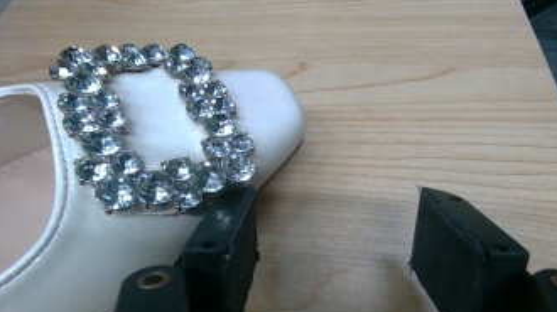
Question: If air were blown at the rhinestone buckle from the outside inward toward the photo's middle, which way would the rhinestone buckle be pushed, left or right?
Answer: right

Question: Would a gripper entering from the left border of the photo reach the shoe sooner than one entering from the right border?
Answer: yes

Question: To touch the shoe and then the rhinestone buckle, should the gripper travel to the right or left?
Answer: right

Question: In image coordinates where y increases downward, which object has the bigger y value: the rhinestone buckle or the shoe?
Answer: the shoe

